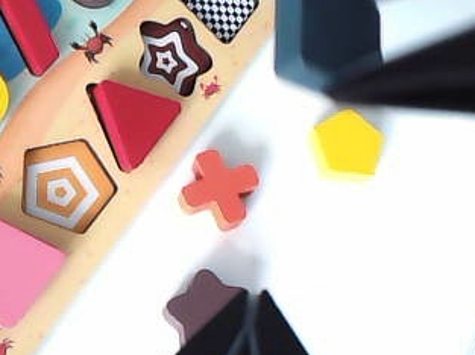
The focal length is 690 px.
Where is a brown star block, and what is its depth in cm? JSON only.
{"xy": [199, 301], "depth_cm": 29.7}
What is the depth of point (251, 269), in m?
0.320
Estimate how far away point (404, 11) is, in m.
0.405
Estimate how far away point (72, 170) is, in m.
0.294
